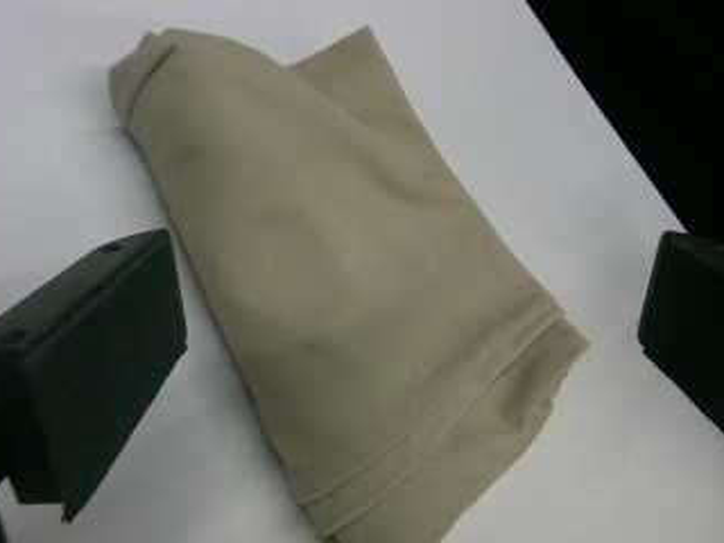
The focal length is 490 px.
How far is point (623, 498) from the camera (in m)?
0.230
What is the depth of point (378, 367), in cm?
14.4
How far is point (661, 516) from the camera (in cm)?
24.1
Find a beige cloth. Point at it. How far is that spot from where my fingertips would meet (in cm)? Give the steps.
Where the fingertips would meet: at (422, 299), depth ≈ 11.2 cm
Beige cloth: at (406, 345), depth ≈ 15.3 cm
Ahead = object depth - fingertip depth = 15.3 - 11.2 = 4.1 cm
Right of the fingertips ≈ -0.1 cm
Down from the fingertips ≈ 1.7 cm
Total distance = √(ahead² + right² + down²) = √(4.1² + (-0.1)² + 1.7²) = 4.4 cm
